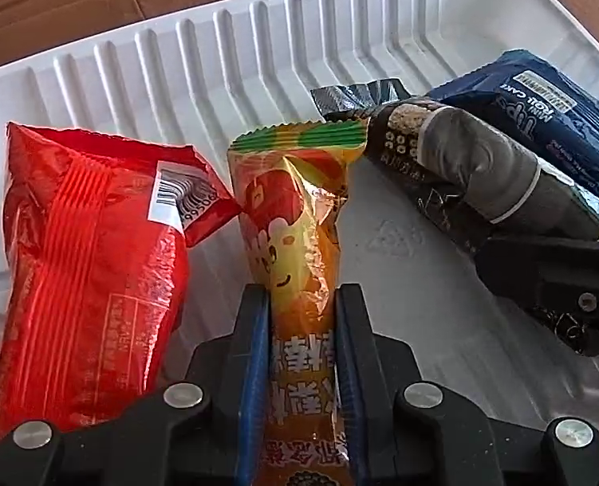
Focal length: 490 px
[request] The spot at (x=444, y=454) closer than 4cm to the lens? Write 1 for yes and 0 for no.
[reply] 0
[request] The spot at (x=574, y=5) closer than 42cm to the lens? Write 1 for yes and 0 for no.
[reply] 1
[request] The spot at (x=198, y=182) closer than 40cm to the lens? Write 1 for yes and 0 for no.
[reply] 1
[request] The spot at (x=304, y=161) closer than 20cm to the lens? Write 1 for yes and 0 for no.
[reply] 1
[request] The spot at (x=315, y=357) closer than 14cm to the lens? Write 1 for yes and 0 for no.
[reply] 1
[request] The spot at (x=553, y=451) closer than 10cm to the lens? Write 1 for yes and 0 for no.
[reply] 1
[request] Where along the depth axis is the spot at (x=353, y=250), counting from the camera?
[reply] About 17.7cm.
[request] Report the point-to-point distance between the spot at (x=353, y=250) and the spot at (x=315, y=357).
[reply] About 7.3cm.
